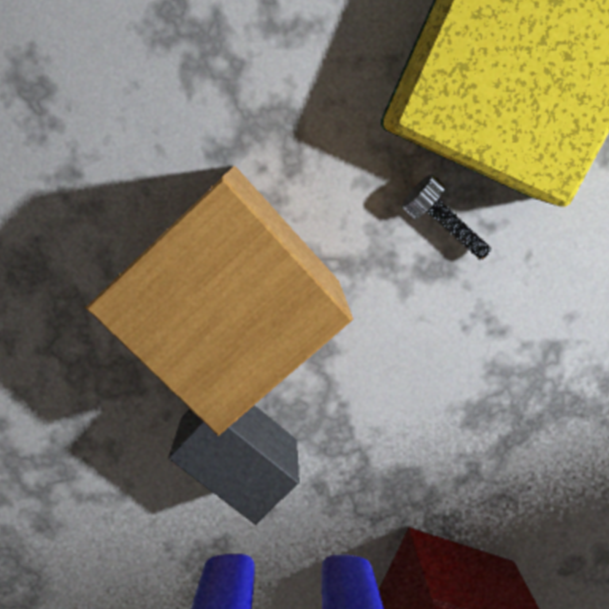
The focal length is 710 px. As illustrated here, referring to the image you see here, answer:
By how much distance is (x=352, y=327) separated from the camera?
249 millimetres

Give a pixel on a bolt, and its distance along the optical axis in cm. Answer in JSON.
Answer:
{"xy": [443, 214], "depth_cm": 23.1}

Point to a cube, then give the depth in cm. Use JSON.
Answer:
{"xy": [224, 303], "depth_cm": 19.2}

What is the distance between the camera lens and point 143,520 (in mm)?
265

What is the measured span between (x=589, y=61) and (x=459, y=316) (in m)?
0.09

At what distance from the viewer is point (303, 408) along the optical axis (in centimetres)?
25.6

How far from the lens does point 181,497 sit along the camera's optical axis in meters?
0.26

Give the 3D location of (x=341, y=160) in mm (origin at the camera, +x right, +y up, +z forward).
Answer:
(12, 47, 235)

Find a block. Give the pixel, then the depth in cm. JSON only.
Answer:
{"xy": [240, 460], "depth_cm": 22.4}

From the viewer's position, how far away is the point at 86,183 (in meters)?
0.23

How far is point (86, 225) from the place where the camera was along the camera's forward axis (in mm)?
238

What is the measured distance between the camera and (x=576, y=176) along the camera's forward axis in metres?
0.21

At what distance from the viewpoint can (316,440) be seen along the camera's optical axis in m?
0.26

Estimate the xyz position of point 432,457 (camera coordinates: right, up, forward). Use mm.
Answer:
(48, -58, 263)

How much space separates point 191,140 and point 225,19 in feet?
0.12

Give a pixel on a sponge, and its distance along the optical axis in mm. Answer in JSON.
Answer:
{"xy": [544, 35], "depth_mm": 202}
